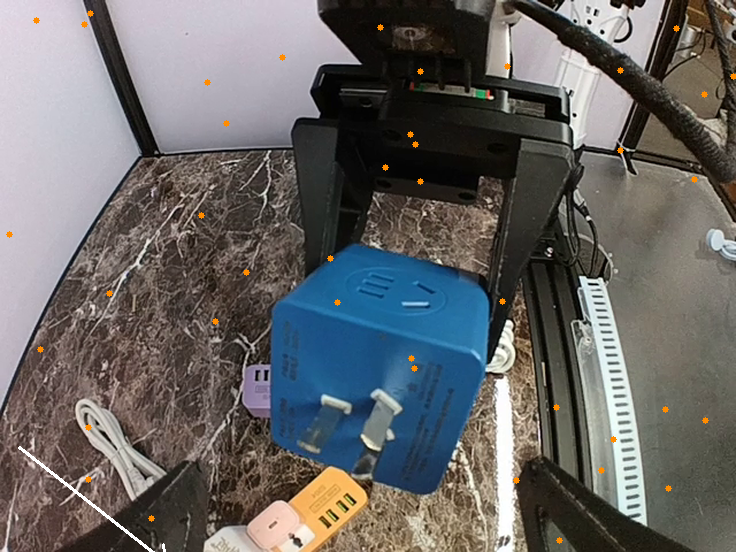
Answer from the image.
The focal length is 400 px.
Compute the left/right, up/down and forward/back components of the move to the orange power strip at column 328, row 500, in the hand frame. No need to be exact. About 1in left, 9in down and 6in forward.
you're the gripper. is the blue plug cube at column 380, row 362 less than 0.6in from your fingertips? No
